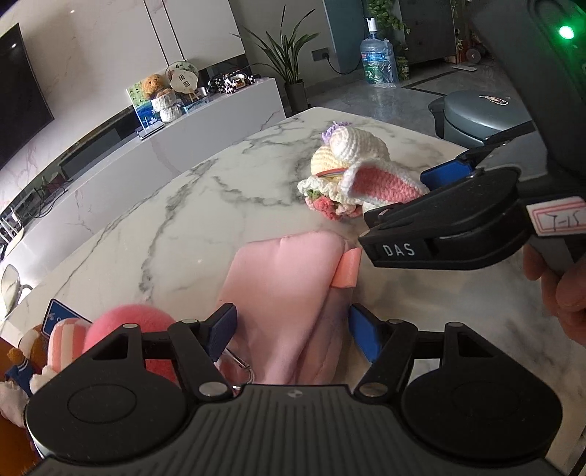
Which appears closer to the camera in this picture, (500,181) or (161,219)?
(500,181)

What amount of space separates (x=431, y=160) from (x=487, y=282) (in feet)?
0.591

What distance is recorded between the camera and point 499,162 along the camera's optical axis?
9.1cm

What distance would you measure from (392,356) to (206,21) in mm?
1830

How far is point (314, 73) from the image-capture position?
1.799 meters

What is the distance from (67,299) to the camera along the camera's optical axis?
277 millimetres

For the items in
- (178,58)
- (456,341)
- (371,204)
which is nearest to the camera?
(456,341)

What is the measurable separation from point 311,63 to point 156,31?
3.797ft

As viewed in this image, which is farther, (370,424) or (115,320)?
(115,320)

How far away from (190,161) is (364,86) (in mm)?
1458

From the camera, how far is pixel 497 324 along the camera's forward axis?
5.72 inches

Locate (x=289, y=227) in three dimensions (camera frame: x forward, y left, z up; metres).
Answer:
(0.265, 0.005, 0.017)

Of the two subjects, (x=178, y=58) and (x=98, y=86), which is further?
(x=178, y=58)

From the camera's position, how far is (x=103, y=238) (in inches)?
14.03

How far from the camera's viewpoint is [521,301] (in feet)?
0.487

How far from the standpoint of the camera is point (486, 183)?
3.35 inches

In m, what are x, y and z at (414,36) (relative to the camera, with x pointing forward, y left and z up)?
(1.690, -1.035, 1.815)

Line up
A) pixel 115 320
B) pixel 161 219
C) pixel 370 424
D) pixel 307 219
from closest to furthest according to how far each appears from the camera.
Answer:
1. pixel 370 424
2. pixel 115 320
3. pixel 307 219
4. pixel 161 219

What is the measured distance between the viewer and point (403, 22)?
155.3 centimetres

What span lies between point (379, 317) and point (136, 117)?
1680 millimetres

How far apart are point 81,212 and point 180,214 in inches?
48.00

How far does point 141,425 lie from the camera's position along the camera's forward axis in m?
0.043

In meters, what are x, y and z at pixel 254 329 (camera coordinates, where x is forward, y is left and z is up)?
(0.139, 0.021, -0.045)
